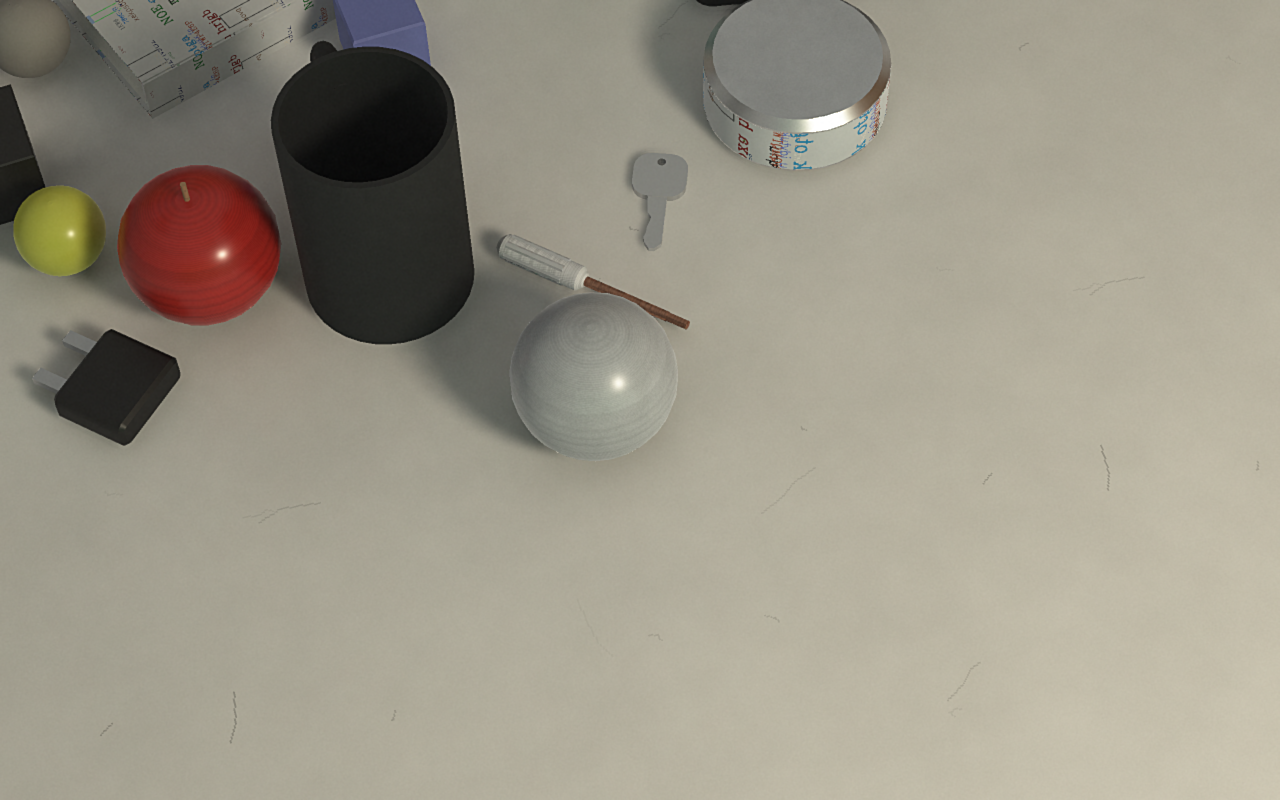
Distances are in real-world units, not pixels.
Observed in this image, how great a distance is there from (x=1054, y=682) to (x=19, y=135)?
1.664 ft

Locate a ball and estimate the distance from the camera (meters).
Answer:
(59, 230), 1.056 meters

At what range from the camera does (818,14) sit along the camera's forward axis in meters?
1.119

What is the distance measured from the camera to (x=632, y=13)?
116.8cm

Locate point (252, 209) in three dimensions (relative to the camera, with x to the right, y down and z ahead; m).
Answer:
(-0.164, -0.081, 1.037)

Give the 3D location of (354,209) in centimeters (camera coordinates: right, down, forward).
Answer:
(-11.5, -7.7, 98.4)

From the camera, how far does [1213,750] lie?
3.121ft

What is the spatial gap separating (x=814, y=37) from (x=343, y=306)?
249 millimetres

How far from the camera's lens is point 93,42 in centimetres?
116.2

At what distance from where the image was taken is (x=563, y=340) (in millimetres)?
981

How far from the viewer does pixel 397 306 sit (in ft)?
3.416

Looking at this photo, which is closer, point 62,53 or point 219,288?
point 219,288

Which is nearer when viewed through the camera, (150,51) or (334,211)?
(334,211)

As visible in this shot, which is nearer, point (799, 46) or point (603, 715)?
point (603, 715)

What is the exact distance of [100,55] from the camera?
45.55 inches

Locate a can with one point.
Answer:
(796, 82)

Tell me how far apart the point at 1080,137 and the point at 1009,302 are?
0.331 ft

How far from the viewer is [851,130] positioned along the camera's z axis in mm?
1095

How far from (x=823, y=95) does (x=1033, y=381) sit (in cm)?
16.1
